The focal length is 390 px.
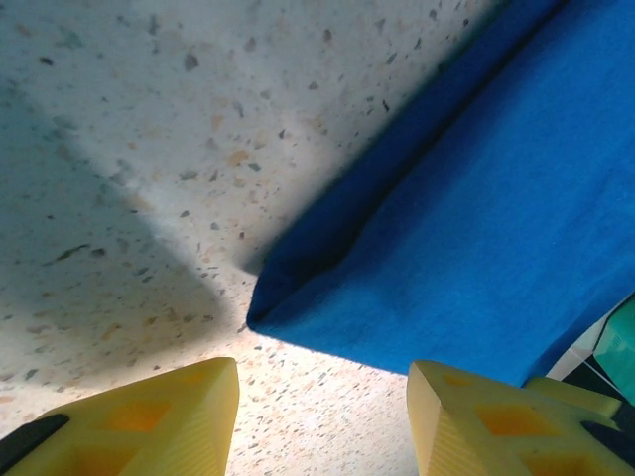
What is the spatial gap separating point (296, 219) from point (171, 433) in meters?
0.05

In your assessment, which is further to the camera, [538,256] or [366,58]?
[538,256]

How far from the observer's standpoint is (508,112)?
0.09 m

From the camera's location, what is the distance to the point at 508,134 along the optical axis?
9.4cm

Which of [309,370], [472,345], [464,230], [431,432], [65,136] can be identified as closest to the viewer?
[65,136]

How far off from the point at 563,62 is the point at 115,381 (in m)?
0.13

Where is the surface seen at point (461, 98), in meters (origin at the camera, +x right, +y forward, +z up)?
(0.033, 0.087, 0.031)

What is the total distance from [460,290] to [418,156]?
0.06 meters

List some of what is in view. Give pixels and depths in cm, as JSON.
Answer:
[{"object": "shirt", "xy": [477, 197], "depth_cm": 10.4}]

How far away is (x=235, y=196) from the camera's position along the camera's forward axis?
0.247 ft

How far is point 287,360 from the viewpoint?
0.12m

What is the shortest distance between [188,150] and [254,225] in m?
0.02

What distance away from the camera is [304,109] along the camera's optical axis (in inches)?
2.81

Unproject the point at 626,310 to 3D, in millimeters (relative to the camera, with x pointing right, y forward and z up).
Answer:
(333, 411, -79)

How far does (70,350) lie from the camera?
0.254ft

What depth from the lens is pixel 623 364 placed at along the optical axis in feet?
1.51

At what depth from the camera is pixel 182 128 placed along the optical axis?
6.2cm

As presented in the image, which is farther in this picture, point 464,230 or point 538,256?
point 538,256
